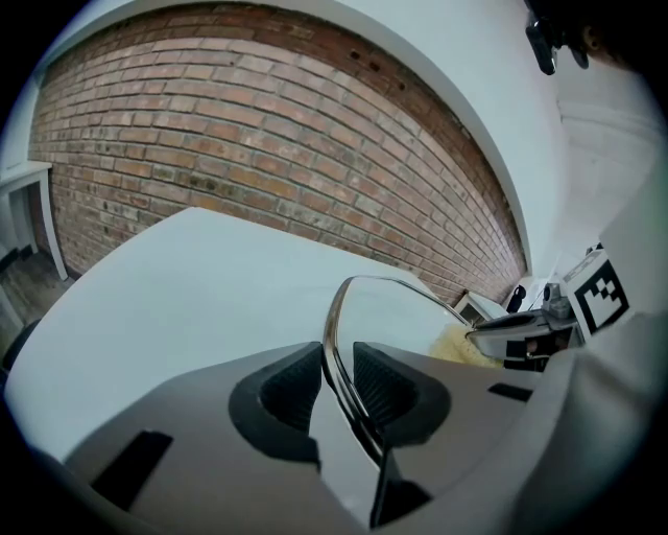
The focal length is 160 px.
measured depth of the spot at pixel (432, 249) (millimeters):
736
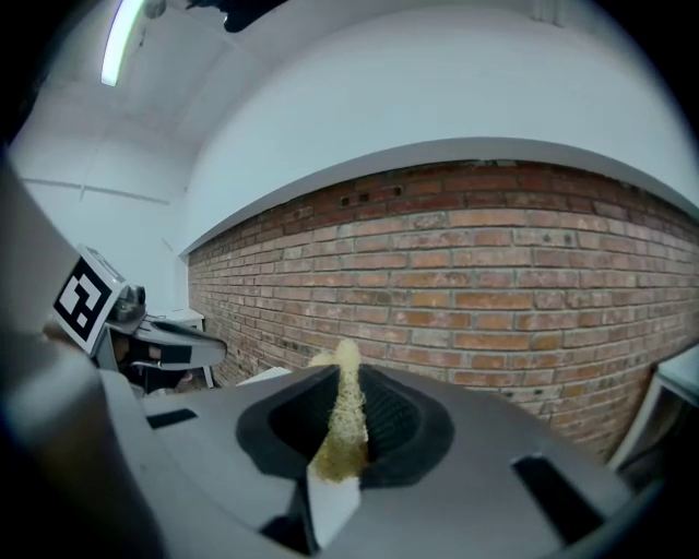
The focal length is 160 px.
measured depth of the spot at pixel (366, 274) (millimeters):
530
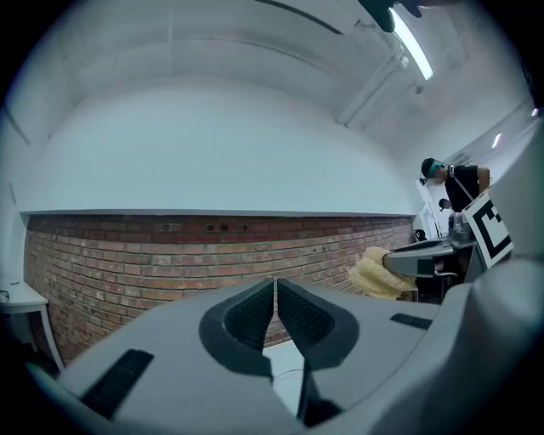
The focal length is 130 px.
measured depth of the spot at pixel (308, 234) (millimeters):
842
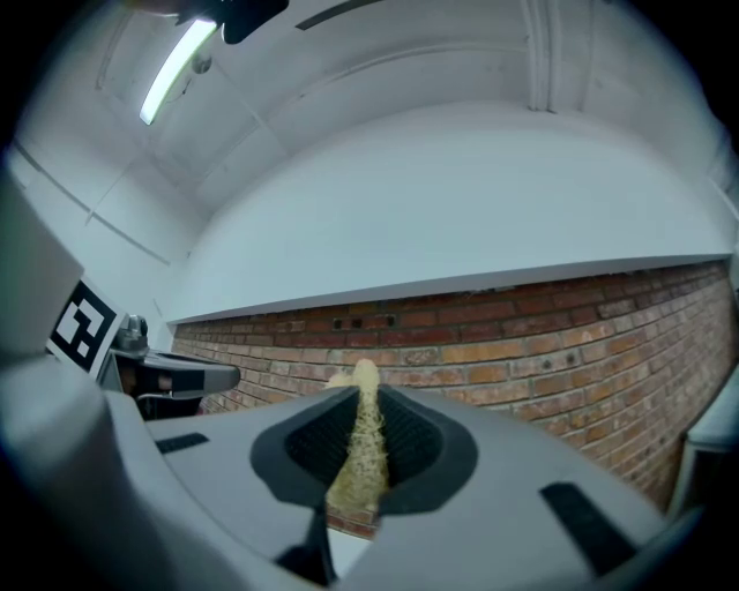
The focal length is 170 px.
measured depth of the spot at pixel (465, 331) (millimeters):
453
